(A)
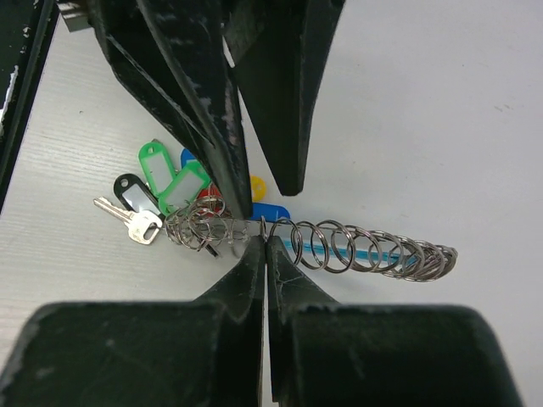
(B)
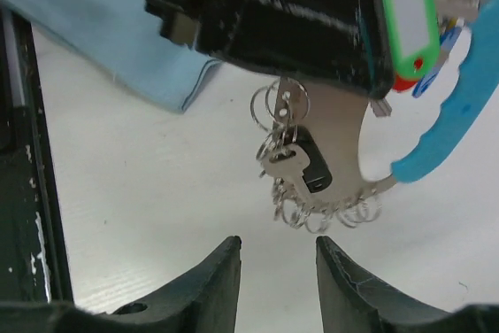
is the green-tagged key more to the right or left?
Right.
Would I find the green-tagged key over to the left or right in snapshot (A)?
Left.
